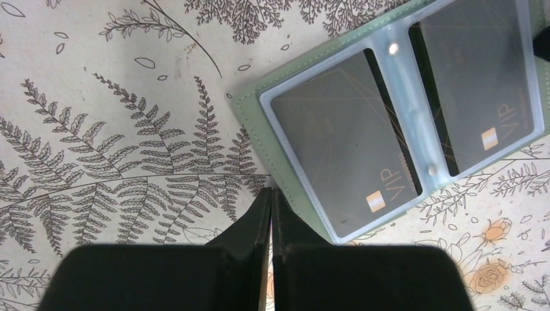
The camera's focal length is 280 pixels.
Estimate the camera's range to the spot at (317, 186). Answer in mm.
Measured from the camera, the spot at (317, 186) is 149 mm away.
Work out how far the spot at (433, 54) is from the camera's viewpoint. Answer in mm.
Measured from the camera, the spot at (433, 54) is 134 mm away.
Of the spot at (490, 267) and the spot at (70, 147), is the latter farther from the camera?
no
